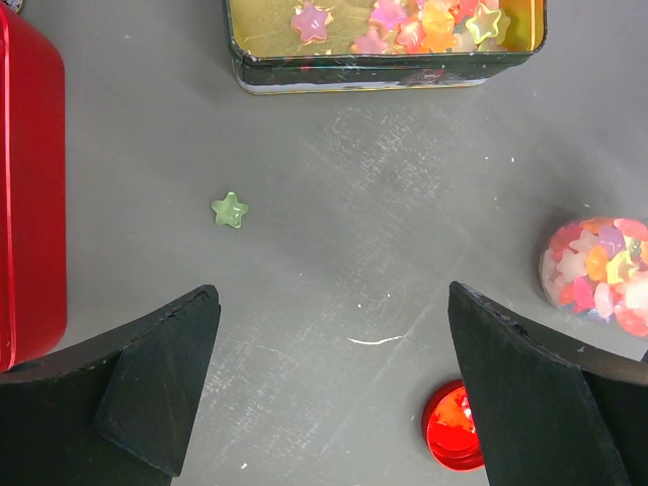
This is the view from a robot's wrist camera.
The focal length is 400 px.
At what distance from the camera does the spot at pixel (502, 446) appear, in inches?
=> That's 4.0 in.
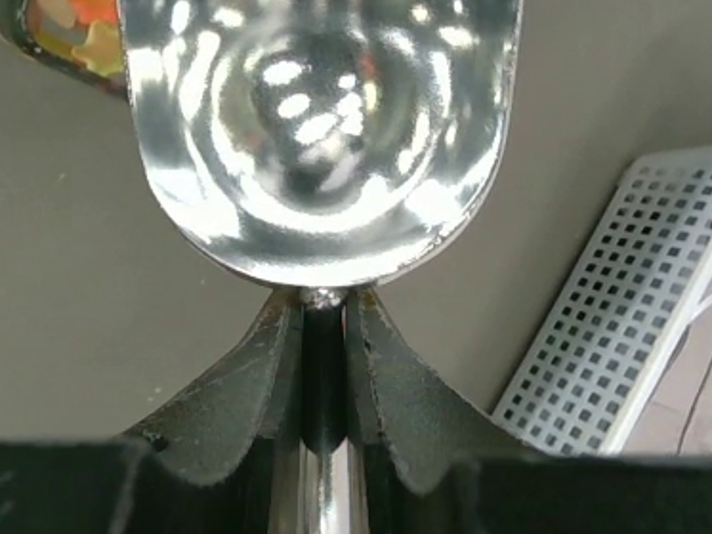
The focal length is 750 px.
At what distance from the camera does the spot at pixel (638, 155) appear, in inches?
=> That's 19.9 in.
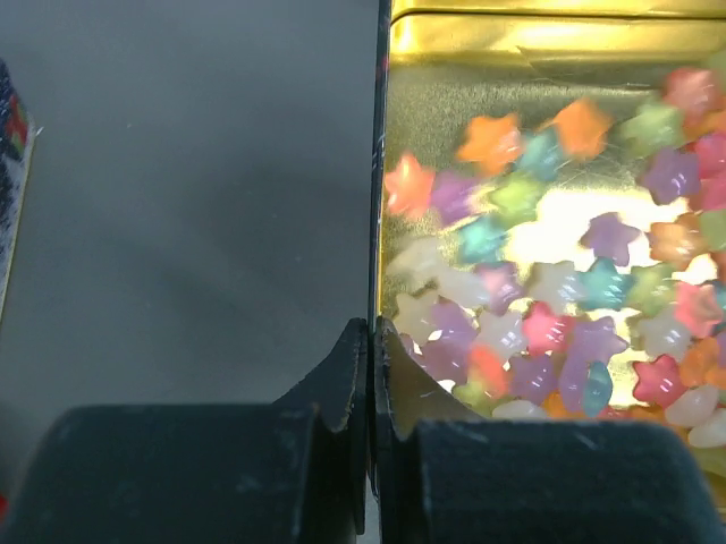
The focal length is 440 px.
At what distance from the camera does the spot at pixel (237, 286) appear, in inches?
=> That's 9.4 in.
